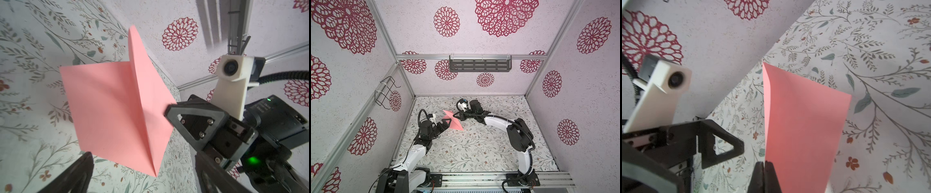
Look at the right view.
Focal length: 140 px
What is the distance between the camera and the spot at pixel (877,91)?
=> Somewhere near 237 millimeters.
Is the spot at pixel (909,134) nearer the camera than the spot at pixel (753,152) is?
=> Yes.
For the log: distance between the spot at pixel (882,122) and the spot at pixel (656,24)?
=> I get 582 millimeters.
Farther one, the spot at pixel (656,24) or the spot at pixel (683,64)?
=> Farther: the spot at pixel (683,64)
